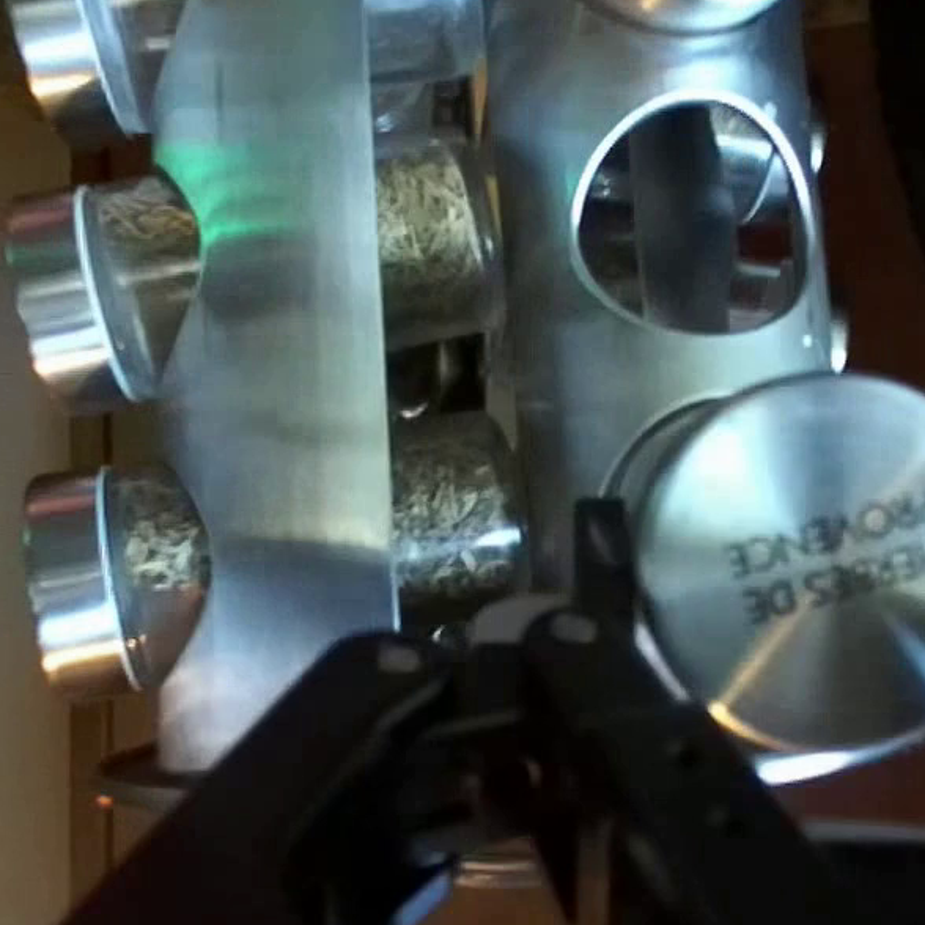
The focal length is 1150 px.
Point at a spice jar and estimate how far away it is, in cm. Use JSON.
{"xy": [834, 574], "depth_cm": 13.9}
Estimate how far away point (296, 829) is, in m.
0.093
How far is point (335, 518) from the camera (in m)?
0.191
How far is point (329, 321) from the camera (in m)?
0.194
